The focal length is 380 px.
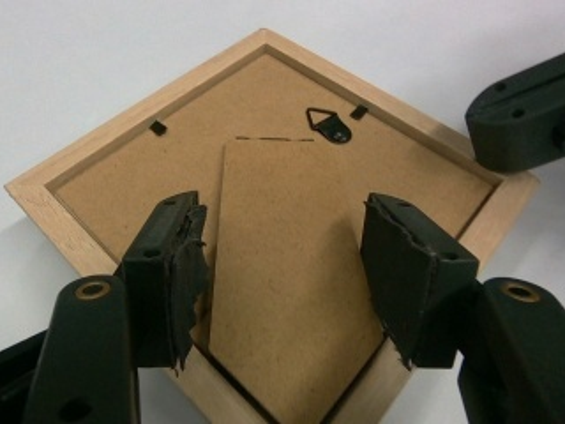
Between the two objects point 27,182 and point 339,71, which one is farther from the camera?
point 339,71

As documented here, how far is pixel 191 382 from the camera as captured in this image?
8.3 centimetres

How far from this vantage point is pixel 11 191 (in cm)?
10.5

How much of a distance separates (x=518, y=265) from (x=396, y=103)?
0.235 feet

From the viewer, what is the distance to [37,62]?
18.5cm

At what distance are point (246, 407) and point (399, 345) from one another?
0.035 m

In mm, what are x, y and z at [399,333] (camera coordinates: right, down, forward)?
(22, 23, 75)

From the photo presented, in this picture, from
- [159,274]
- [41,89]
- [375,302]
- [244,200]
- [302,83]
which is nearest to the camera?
[159,274]

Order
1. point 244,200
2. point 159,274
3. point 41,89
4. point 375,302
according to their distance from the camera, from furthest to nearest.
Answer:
point 41,89, point 244,200, point 375,302, point 159,274

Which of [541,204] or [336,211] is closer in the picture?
[336,211]

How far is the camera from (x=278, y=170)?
0.384 feet

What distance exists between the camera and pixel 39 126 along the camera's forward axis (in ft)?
0.529

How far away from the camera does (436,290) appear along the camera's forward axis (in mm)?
66

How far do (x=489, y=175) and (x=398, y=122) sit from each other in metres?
0.033

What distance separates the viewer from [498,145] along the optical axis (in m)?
0.116

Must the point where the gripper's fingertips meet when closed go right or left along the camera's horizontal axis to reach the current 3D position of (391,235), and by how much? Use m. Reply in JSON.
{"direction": "right", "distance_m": 0.022}

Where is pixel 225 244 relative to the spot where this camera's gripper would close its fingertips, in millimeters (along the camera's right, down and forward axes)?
(-15, 2, -13)

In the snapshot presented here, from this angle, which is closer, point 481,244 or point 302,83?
point 481,244

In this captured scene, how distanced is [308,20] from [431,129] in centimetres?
12.3

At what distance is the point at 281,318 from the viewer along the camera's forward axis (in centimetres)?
9.0

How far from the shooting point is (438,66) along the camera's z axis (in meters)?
0.202

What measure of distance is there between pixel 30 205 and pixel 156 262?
6.6 cm

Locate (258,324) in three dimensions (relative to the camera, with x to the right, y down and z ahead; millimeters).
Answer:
(-6, 26, 88)

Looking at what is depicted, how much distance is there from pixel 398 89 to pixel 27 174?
0.162 metres

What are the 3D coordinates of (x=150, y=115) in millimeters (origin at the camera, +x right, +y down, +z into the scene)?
(-45, -33, 126)

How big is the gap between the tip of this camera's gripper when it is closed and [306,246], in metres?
0.013

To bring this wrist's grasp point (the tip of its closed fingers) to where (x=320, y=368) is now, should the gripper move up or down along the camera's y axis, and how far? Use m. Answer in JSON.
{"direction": "down", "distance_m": 0.028}
